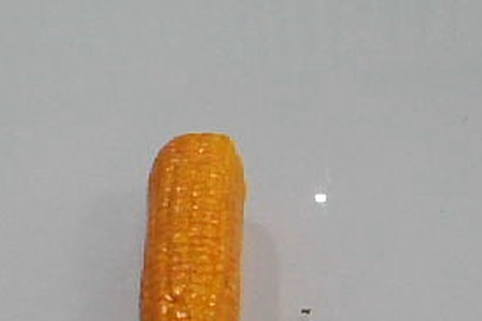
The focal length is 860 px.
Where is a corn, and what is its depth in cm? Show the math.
Position in the image: (195, 225)
Edges: (143, 253), (241, 256)
Span in pixels = √((241 − 143)² + (256 − 253)²) = 98 px
Physical span ≈ 3.9 cm
Distance = focal length × physical span / span in pixels = 860 × 3.9 / 98 = 34.2 cm
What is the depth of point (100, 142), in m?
0.491
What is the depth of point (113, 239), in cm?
41.4
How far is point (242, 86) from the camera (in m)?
0.525
